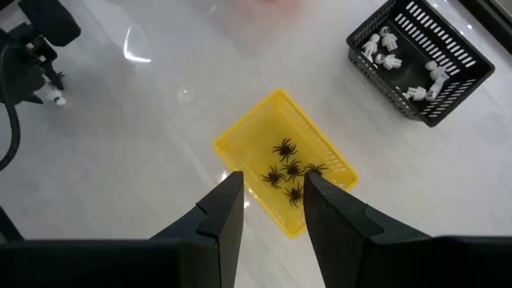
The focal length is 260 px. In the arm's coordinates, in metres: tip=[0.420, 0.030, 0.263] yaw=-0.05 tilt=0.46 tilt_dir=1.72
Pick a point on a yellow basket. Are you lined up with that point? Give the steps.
Yellow basket: pixel (240, 136)
Spot straight below the gripper: (280, 174)
Offset right in the picture ≈ -0.056 m
Offset up in the picture ≈ 0.052 m
Picture right, in the arm's axes = (cos(yaw), sin(yaw)) = (cos(-0.05), sin(-0.05)) = (0.999, -0.050)
Picture up, in the arm's axes = (-sin(yaw), cos(yaw)) = (0.050, 0.999)
Move = offset right × picture right + offset up × picture up = -0.056 × (0.999, -0.050) + 0.052 × (0.050, 0.999) = (-0.053, 0.055) m
New position = tip + move = (0.420, 0.030) + (-0.053, 0.055) = (0.367, 0.085) m
Length of the move = √((-0.053)² + 0.055²) = 0.076 m
Lined up (within 0.02 m)? 0.076 ≥ 0.02, so no
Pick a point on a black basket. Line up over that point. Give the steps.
Black basket: pixel (447, 76)
Spot straight below the gripper: (280, 174)
Offset right in the picture ≈ 0.235 m
Offset up in the picture ≈ 0.138 m
Picture right, in the arm's axes = (cos(yaw), sin(yaw)) = (cos(-0.05), sin(-0.05)) = (0.999, -0.050)
Picture up, in the arm's axes = (-sin(yaw), cos(yaw)) = (0.050, 0.999)
Move = offset right × picture right + offset up × picture up = 0.235 × (0.999, -0.050) + 0.138 × (0.050, 0.999) = (0.242, 0.126) m
New position = tip + move = (0.420, 0.030) + (0.242, 0.126) = (0.662, 0.156) m
Length of the move = √(0.242² + 0.126²) = 0.273 m
Lined up to begin with (within 0.02 m)? 0.273 ≥ 0.02, so no
